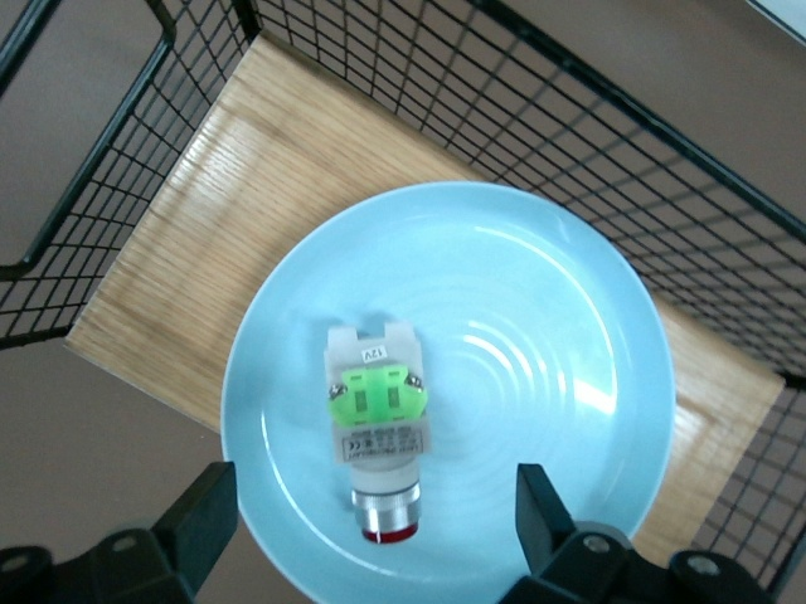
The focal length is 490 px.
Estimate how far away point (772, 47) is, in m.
0.401
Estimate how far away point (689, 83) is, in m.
0.398
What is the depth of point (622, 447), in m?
0.212
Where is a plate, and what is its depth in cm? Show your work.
Location: (547, 361)
Edges: (223, 393), (673, 393)
Size in pixels = 673 - 223 = 450 px
True size ~ 18.0 cm
Depth = focal length * true size / size in pixels = 490 * 18.0 / 450 = 19.6 cm
